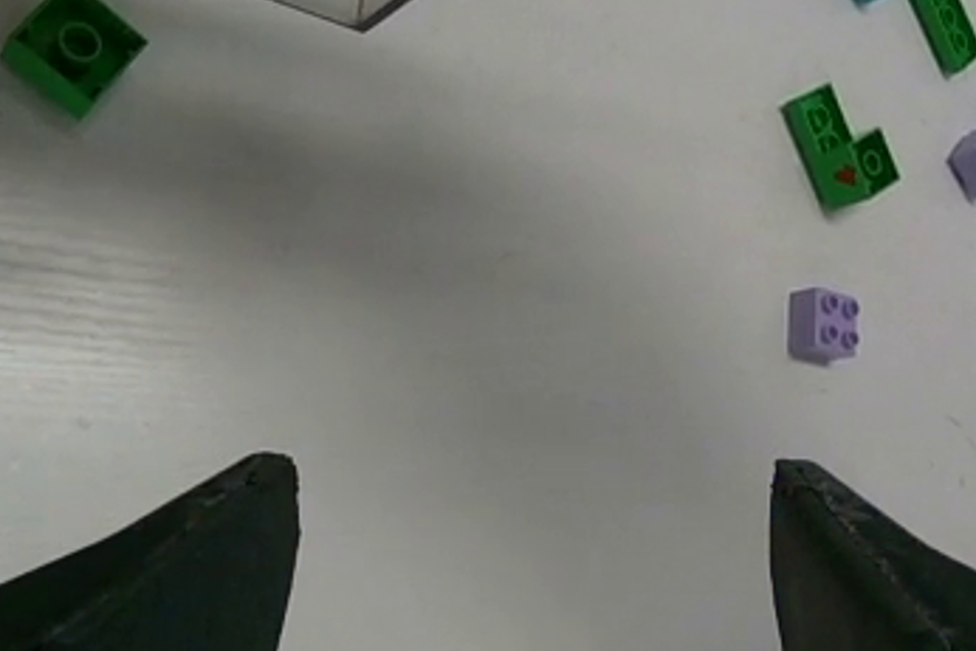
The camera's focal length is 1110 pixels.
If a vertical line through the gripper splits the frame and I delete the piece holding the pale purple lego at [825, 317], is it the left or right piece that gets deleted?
right
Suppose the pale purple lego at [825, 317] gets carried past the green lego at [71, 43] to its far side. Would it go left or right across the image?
left
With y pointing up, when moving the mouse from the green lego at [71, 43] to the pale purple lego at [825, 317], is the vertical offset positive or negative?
negative
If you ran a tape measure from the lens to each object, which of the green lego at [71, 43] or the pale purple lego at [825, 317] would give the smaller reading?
the green lego
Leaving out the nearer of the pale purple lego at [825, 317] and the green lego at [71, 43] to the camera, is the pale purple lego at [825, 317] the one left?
yes
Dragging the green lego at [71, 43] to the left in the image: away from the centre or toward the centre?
away from the centre
